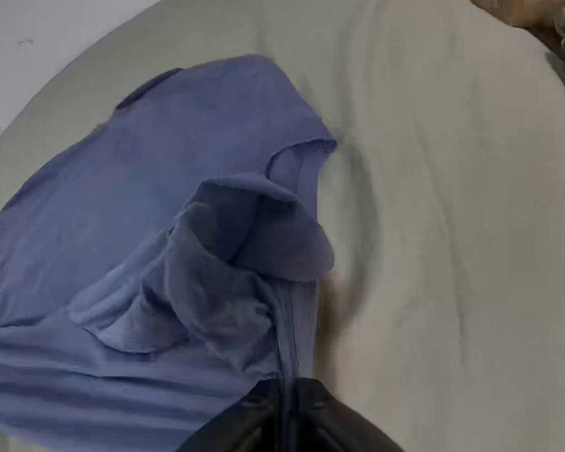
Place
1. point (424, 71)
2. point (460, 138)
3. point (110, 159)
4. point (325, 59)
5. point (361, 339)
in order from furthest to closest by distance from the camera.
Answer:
point (110, 159), point (325, 59), point (424, 71), point (460, 138), point (361, 339)

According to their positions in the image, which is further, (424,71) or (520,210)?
(424,71)

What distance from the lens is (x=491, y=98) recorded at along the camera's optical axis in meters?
0.19

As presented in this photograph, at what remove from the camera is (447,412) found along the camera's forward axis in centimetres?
11.8

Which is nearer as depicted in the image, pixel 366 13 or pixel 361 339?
pixel 361 339

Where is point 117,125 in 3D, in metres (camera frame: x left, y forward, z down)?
(0.194, 0.306, -0.124)

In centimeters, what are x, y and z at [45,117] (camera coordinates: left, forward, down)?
(52.0, 49.5, -25.6)

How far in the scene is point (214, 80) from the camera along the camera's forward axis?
0.29 m

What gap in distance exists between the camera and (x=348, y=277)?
0.17m

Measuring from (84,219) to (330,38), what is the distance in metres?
0.32

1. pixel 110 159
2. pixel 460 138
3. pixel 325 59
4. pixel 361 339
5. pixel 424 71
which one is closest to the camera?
pixel 361 339

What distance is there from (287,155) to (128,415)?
0.22 meters

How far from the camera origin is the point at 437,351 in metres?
0.13

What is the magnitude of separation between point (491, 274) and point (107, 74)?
616 mm

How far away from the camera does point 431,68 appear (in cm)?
21.7

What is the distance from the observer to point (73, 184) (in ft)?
0.96

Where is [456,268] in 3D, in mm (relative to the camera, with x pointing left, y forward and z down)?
(-99, 148, 22)

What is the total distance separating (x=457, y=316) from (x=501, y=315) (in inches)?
1.07

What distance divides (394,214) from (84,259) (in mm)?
269

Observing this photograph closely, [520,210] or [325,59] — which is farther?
[325,59]

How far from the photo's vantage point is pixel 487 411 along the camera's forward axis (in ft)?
0.36

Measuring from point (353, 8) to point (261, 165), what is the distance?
256 mm

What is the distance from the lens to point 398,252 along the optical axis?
16.2 cm
